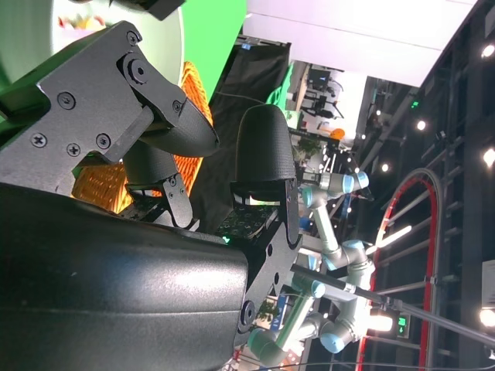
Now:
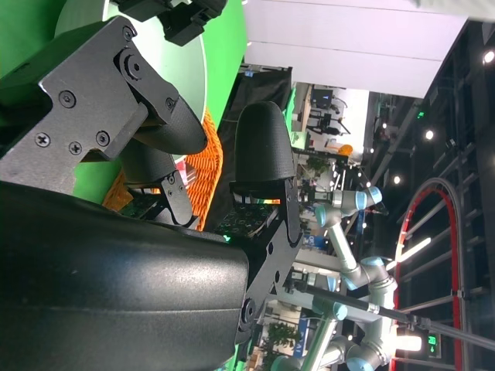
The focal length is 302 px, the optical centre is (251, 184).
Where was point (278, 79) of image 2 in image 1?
[276, 54]
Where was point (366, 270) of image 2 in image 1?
[347, 252]
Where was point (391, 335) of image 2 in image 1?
[364, 314]
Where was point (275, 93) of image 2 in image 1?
[272, 69]
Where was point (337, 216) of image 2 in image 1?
[323, 198]
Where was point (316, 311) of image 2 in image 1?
[295, 288]
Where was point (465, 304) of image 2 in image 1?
[436, 289]
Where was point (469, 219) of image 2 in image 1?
[449, 210]
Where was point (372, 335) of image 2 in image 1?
[346, 313]
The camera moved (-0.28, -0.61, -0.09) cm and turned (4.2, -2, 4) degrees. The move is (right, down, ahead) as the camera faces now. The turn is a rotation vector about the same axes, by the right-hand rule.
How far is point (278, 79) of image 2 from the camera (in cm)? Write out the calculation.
Match in image 1: (276, 54)
Lens distortion: small
Without the rotation = (276, 54) rotated by (-4.2, 2, -4) degrees = (278, 77)
Disparity in y = 77 - 79 = -2 px, too small to triangulate
Estimated depth: about 151.8 cm
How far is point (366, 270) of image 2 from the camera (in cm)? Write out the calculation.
Match in image 1: (347, 252)
Lens distortion: small
Without the rotation = (347, 252) rotated by (-4.2, 2, -4) degrees = (366, 269)
Disparity in y = 269 - 270 = -1 px, too small to triangulate
Estimated depth: about 166.5 cm
